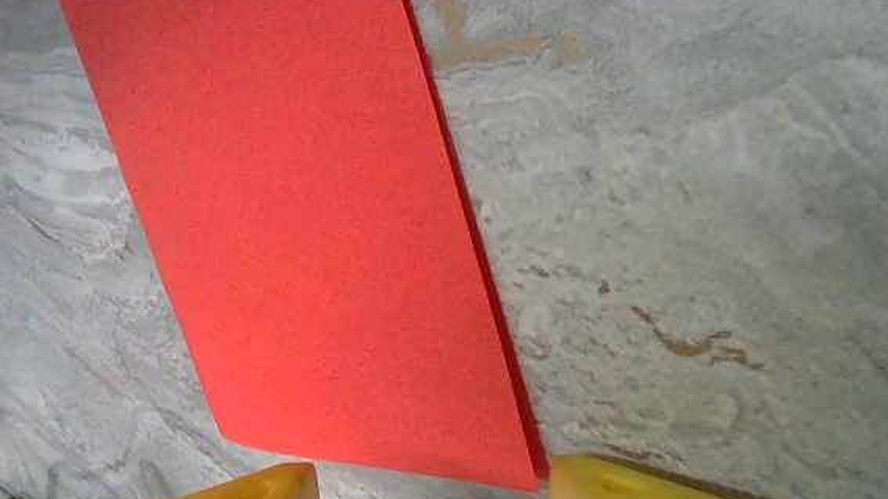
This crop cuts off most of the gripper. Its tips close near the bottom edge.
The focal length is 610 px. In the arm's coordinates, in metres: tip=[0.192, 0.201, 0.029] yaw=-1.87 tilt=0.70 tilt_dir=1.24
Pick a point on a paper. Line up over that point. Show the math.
Paper: at (301, 196)
Where the gripper would land: (492, 434)
Gap right in the picture ≈ -0.042 m
Gap up in the picture ≈ 0.035 m
Picture right, in the arm's axes = (cos(yaw), sin(yaw)) = (cos(-1.87), sin(-1.87)) = (-0.295, -0.956)
Picture up, in the arm's axes = (-sin(yaw), cos(yaw)) = (0.956, -0.295)
Move = gap right · picture right + gap up · picture up = -0.042 · (-0.295, -0.956) + 0.035 · (0.956, -0.295) = (0.046, 0.030) m
New position = tip + move = (0.192, 0.201) + (0.046, 0.030) = (0.238, 0.231) m
Distance to move = √(0.046² + 0.030²) = 0.055 m
Lined up before moving (within 0.02 m)? 0.055 ≥ 0.02, so no
